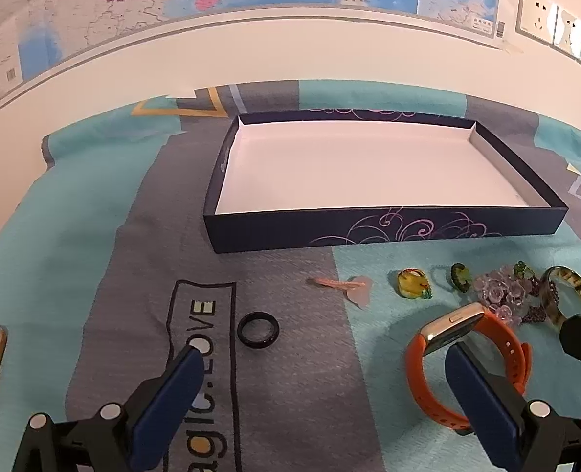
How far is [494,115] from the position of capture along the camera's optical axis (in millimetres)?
377

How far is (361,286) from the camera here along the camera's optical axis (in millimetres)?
169

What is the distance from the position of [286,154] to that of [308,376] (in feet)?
0.717

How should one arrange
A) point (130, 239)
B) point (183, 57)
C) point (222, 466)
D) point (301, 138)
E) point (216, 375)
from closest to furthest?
point (222, 466) → point (216, 375) → point (130, 239) → point (301, 138) → point (183, 57)

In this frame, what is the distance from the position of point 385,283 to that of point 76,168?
1.376ft

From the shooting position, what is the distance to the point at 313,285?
17.7 cm

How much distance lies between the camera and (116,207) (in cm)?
25.0

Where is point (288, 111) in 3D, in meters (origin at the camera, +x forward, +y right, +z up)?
(0.316, -0.004, 0.139)

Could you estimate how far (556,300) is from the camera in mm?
140

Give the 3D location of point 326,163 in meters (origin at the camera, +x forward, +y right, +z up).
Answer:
(0.277, 0.033, 0.069)

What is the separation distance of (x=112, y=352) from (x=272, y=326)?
98 mm

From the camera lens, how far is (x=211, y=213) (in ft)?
0.625

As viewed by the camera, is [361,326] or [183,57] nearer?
[361,326]

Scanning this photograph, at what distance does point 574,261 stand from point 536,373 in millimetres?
134

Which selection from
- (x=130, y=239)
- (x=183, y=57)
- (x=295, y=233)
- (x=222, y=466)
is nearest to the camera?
(x=222, y=466)

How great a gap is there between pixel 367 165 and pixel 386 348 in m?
0.185

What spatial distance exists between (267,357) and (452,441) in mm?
102

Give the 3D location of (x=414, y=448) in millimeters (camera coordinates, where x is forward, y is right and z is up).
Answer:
(102, 54, -95)

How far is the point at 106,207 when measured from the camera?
252 millimetres

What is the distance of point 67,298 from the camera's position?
6.83 inches

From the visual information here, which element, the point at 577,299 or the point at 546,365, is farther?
the point at 577,299

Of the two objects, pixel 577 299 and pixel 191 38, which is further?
pixel 191 38

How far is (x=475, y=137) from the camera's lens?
1.048ft
